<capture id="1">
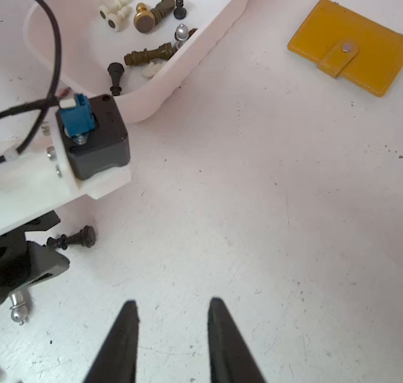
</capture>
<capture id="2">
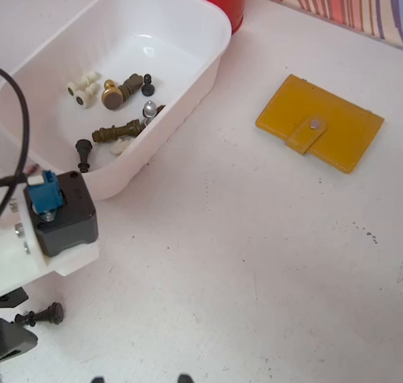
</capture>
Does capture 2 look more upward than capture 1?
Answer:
yes
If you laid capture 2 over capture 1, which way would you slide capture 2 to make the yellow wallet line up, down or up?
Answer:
up
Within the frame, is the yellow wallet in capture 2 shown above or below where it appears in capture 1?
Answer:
below
